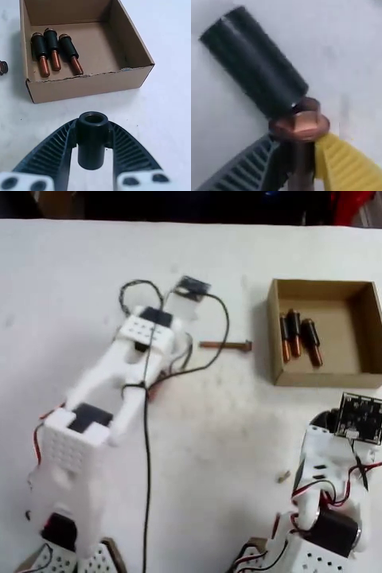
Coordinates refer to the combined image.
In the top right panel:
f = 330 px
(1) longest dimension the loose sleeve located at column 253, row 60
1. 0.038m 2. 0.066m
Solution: 1
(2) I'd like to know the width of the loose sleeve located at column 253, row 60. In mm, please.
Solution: 19mm
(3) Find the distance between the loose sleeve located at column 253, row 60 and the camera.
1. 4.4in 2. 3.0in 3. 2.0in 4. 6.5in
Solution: 1
